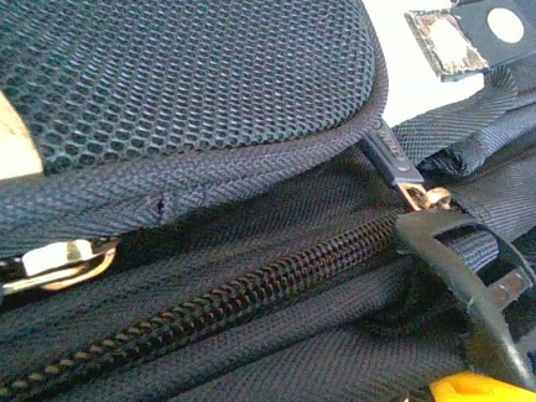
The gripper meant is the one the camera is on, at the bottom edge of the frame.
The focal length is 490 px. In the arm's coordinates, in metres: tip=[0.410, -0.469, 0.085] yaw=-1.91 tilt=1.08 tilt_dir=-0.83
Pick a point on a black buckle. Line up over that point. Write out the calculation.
Black buckle: pixel (524, 365)
Where the gripper would land: (340, 385)
Gap right in the picture ≈ 0.010 m
Gap up in the picture ≈ 0.001 m
Picture right, in the arm's axes = (cos(yaw), sin(yaw)) = (cos(-1.91), sin(-1.91)) = (-0.333, -0.943)
Picture up, in the arm's axes = (-sin(yaw), cos(yaw)) = (0.943, -0.333)
Move = gap right × picture right + gap up × picture up = 0.010 × (-0.333, -0.943) + 0.001 × (0.943, -0.333) = (-0.002, -0.010) m
Goal = tip + move = (0.410, -0.469) + (-0.002, -0.010) = (0.408, -0.479) m
Length of the move = √((-0.002)² + (-0.010)²) = 0.010 m
Lined up before the move (within 0.02 m)? 0.010 < 0.02, so yes
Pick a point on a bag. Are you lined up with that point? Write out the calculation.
Bag: pixel (188, 272)
Where the gripper would land: (340, 385)
Gap right in the picture ≈ -0.035 m
Gap up in the picture ≈ 0.014 m
Picture right, in the arm's axes = (cos(yaw), sin(yaw)) = (cos(-1.91), sin(-1.91)) = (-0.333, -0.943)
Picture up, in the arm's axes = (-sin(yaw), cos(yaw)) = (0.943, -0.333)
Move = gap right × picture right + gap up × picture up = -0.035 × (-0.333, -0.943) + 0.014 × (0.943, -0.333) = (0.025, 0.028) m
Goal = tip + move = (0.410, -0.469) + (0.025, 0.028) = (0.435, -0.441) m
Length of the move = √(0.025² + 0.028²) = 0.038 m
Lined up (within 0.02 m)? 0.038 ≥ 0.02, so no
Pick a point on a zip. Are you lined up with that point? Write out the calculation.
Zip: pixel (263, 291)
Where the gripper would land: (340, 385)
Gap right in the picture ≈ -0.025 m
Gap up in the picture ≈ 0.013 m
Picture right, in the arm's axes = (cos(yaw), sin(yaw)) = (cos(-1.91), sin(-1.91)) = (-0.333, -0.943)
Picture up, in the arm's axes = (-sin(yaw), cos(yaw)) = (0.943, -0.333)
Move = gap right × picture right + gap up × picture up = -0.025 × (-0.333, -0.943) + 0.013 × (0.943, -0.333) = (0.021, 0.019) m
Goal = tip + move = (0.410, -0.469) + (0.021, 0.019) = (0.431, -0.450) m
Length of the move = √(0.021² + 0.019²) = 0.028 m
Lined up (within 0.02 m)? 0.028 ≥ 0.02, so no
